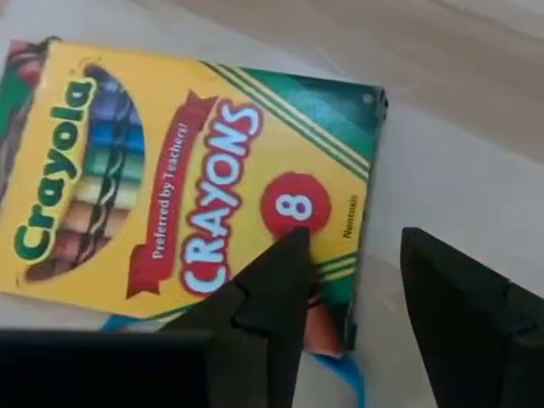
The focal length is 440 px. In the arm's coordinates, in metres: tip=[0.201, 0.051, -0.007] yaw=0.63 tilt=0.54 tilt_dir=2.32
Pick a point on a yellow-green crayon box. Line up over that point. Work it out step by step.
Yellow-green crayon box: at (188, 155)
Spot straight below the gripper: (358, 243)
Error right in the image ≈ -0.045 m
Error up in the image ≈ 0.023 m
Image right, in the arm's axes = (cos(yaw), sin(yaw)) = (cos(0.63), sin(0.63)) = (0.808, 0.589)
Image up, in the arm's axes = (-sin(yaw), cos(yaw)) = (-0.589, 0.808)
Move = error right × image right + error up × image up = -0.045 × (0.808, 0.589) + 0.023 × (-0.589, 0.808) = (-0.050, -0.008) m
New position = tip + move = (0.201, 0.051) + (-0.050, -0.008) = (0.151, 0.043) m
Distance to move = √((-0.050)² + (-0.008)²) = 0.051 m
Lined up to begin with (within 0.02 m)? 0.051 ≥ 0.02, so no
